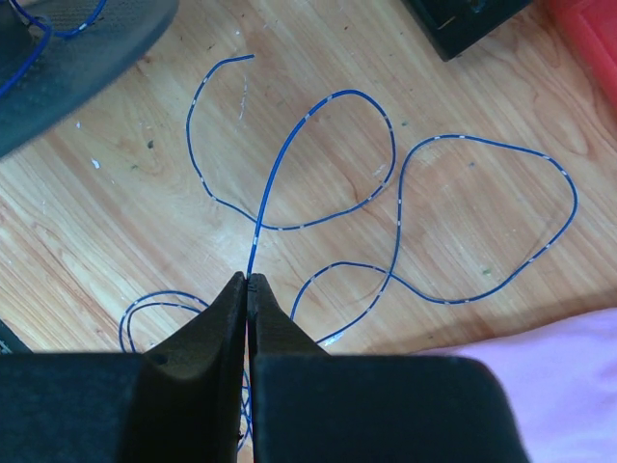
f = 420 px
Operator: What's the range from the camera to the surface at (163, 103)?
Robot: 24.4 cm.
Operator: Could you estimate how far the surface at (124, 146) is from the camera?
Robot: Its depth is about 25.0 cm.
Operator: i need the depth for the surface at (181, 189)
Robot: It's about 25.6 cm away.
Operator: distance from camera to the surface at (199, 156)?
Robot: It's 25.1 cm away.
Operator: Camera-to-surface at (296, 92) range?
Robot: The depth is 24.2 cm.
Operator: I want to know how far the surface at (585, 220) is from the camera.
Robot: Close to 25.8 cm.
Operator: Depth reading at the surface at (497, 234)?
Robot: Close to 26.0 cm.
